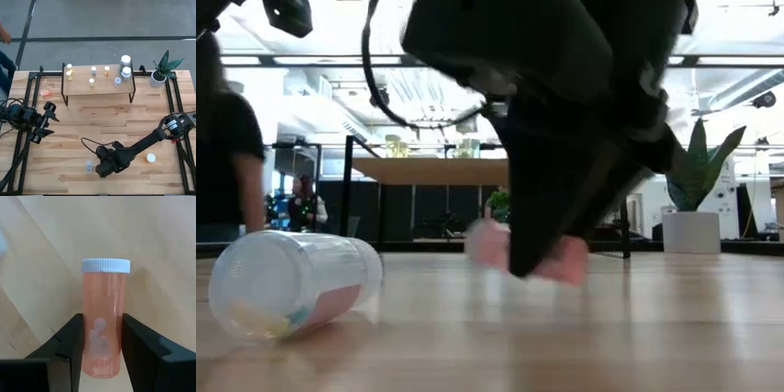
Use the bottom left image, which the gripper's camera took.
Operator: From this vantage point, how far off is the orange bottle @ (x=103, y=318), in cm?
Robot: Close to 9.3 centimetres.
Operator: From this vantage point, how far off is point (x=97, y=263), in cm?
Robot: Close to 8.9 centimetres.
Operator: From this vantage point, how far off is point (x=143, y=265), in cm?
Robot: Close to 12.2 centimetres.
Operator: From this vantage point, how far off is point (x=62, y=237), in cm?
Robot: Close to 12.0 centimetres.
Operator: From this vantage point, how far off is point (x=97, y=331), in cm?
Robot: Close to 9.4 centimetres.
